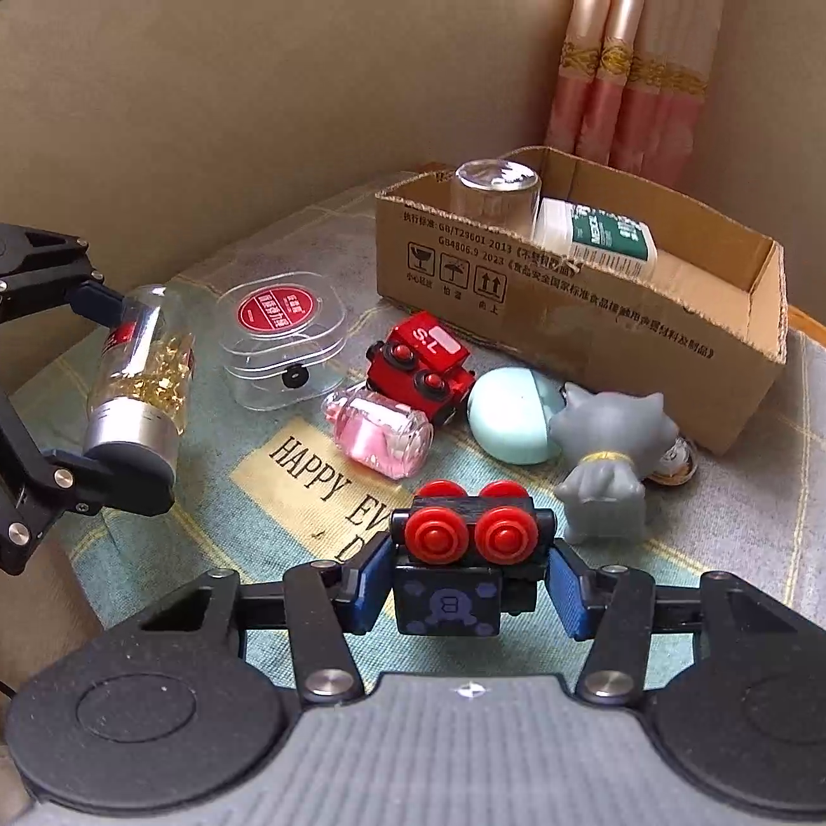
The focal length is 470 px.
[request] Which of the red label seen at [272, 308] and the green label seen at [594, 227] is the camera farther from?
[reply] The green label.
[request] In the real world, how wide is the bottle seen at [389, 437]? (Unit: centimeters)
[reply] About 3.2 centimeters.
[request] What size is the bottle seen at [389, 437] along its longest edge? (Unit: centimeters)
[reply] About 5.5 centimeters.
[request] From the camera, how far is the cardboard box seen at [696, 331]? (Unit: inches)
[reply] About 8.2 inches.
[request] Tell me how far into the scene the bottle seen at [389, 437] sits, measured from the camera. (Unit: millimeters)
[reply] About 208 millimeters.
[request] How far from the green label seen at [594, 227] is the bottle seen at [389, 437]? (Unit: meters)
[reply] About 0.206 meters.
